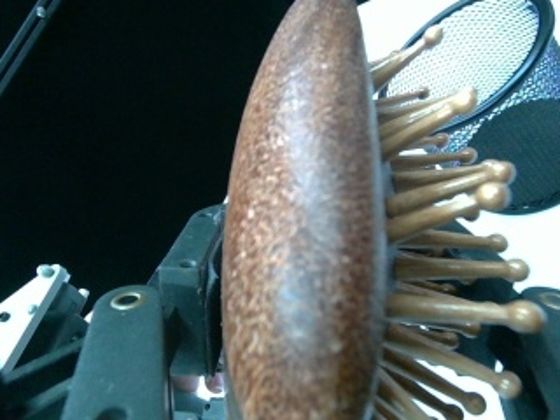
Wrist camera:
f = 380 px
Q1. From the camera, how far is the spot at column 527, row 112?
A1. Somewhere near 0.176 metres.

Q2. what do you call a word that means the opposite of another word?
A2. An antonym

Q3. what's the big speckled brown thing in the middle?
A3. A hairbrush, seen edge-on.

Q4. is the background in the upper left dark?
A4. Yes, it's nearly black.

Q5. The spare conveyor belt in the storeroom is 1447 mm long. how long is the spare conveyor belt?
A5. 1447 mm

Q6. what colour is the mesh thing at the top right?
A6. The mesh thing is black.

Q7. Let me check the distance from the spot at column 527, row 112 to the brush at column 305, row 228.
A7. approx 0.174 metres

